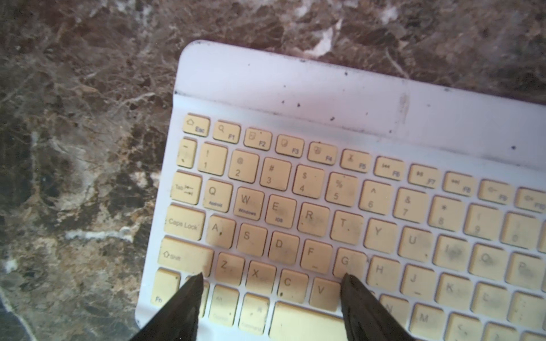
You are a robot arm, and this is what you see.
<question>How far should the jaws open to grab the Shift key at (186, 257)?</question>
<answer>Roughly 15 millimetres.</answer>
